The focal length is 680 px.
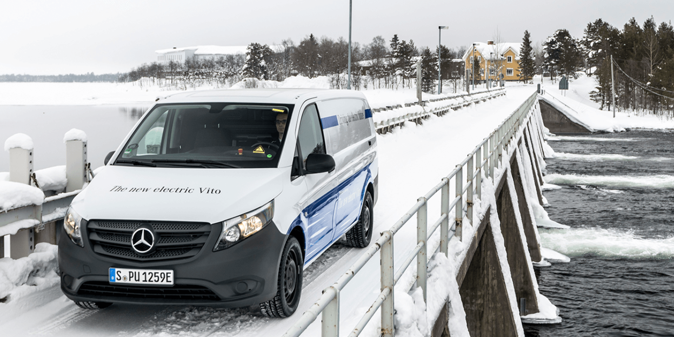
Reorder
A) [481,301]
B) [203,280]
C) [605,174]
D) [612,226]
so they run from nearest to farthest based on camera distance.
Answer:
[203,280] → [481,301] → [612,226] → [605,174]

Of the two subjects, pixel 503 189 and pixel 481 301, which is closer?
pixel 481 301

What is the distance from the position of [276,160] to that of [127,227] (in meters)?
1.42

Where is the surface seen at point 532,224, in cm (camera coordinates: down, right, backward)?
(159, 551, -1897)

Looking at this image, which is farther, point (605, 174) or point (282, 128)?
point (605, 174)

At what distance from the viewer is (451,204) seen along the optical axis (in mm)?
7361

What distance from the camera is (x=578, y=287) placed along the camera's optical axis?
1618 cm

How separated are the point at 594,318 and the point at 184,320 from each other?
11.0m

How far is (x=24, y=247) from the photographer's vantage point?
245 inches

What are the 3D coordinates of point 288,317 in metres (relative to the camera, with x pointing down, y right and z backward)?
(1.25, -0.40, -5.68)

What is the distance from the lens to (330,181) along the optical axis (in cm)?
661

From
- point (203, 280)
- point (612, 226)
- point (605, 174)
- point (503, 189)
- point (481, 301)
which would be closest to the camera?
point (203, 280)

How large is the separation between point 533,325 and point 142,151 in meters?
10.7

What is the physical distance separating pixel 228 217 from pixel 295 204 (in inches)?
31.9

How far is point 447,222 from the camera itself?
6.67m

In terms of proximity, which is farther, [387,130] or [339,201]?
[387,130]

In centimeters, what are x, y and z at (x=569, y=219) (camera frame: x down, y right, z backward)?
(180, 820, -2368)

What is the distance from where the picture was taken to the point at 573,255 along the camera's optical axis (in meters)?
19.0

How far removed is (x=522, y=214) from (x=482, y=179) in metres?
9.32

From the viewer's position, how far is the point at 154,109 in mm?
6659

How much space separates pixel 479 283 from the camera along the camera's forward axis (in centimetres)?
1058

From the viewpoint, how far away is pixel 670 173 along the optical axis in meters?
35.1

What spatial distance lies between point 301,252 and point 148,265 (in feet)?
4.37
